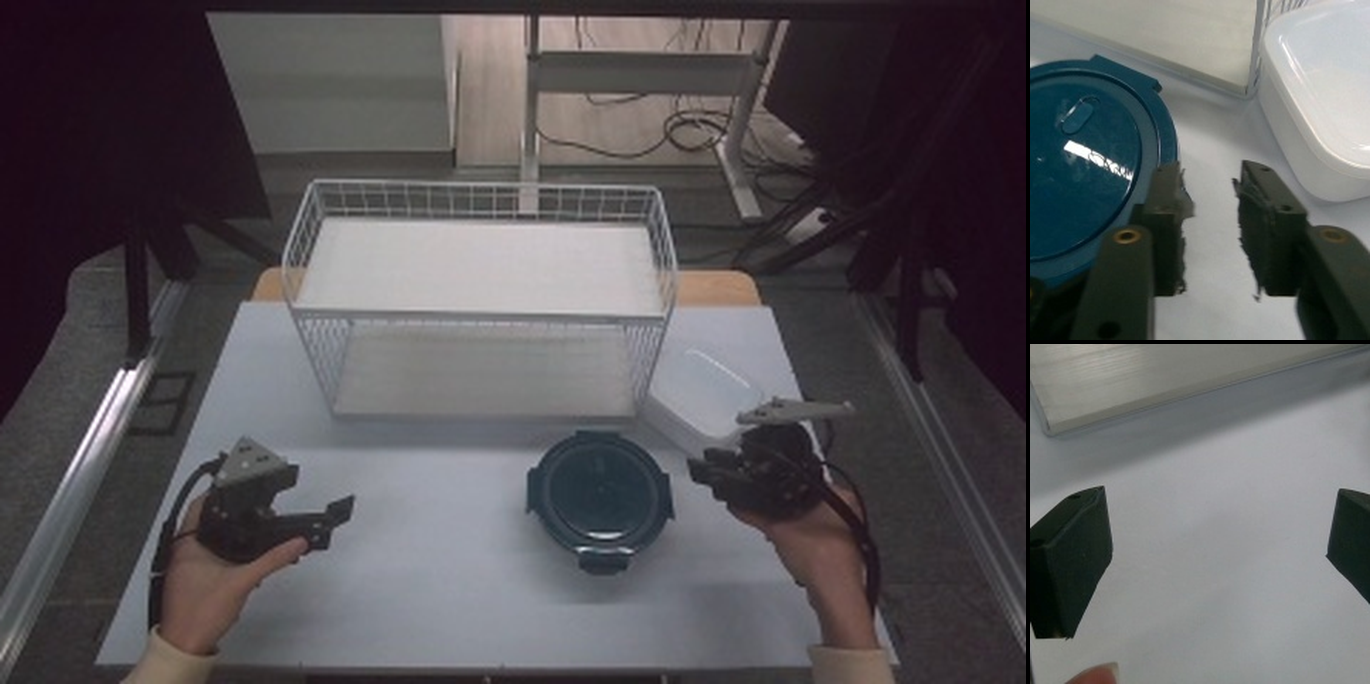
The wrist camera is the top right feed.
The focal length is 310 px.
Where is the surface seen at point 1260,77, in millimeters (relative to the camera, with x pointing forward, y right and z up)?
(228, 44, 68)

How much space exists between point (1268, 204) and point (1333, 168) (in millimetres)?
98

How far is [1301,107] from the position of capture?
17.4 cm

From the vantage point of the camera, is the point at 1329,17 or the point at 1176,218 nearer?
the point at 1176,218

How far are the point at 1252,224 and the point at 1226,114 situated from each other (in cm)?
17.1

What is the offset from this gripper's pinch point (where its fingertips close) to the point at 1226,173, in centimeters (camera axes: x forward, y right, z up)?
(11.8, 1.6, 0.4)

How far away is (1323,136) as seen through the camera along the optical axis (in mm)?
166

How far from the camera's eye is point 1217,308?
193 millimetres

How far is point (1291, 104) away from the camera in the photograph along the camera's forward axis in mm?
178

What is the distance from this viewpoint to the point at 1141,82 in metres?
0.187

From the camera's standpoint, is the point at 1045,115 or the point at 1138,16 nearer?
the point at 1045,115

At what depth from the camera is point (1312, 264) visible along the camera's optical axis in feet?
0.225

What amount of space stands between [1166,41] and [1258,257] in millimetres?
236

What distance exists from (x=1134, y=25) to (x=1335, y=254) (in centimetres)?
28.1

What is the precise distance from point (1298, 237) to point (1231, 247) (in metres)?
0.134

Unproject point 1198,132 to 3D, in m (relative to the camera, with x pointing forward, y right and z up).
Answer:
(0.247, -0.002, 0.030)

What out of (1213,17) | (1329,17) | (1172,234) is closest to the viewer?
(1172,234)

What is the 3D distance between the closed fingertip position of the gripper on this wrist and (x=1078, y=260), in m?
0.075

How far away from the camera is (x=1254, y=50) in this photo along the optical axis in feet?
0.676

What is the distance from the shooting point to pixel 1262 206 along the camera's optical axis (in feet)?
0.276

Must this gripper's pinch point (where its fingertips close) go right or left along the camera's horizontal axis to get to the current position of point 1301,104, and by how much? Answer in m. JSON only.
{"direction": "right", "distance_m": 0.053}

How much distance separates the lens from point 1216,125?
0.248m

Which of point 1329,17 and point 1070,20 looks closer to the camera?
point 1329,17

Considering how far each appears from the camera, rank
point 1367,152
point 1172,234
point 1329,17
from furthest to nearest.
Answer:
point 1329,17 → point 1367,152 → point 1172,234

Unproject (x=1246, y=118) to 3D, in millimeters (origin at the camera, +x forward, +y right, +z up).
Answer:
(249, 37, 41)

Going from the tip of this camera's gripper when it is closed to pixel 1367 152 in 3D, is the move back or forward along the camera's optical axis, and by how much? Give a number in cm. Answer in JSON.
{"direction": "forward", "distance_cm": 4.8}

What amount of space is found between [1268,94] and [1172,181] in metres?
0.148
